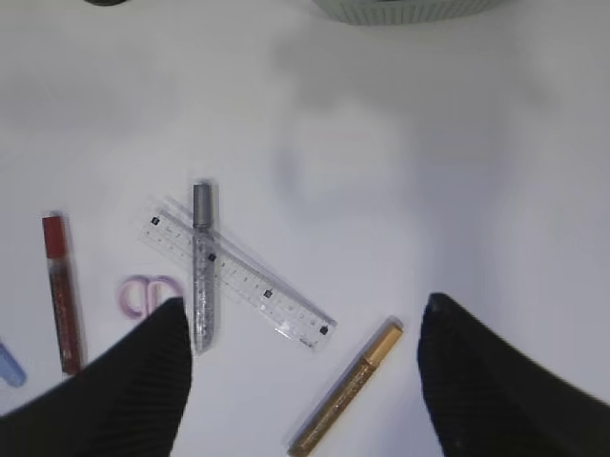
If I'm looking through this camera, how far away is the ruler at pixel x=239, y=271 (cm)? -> approximately 35.3 cm
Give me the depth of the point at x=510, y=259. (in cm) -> approximately 32.7 cm
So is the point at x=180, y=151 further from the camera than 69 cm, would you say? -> no
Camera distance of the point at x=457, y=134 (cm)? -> approximately 32.6 cm
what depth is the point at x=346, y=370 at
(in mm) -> approximately 353 mm
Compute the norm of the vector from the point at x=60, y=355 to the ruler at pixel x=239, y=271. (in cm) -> approximately 16.8 cm
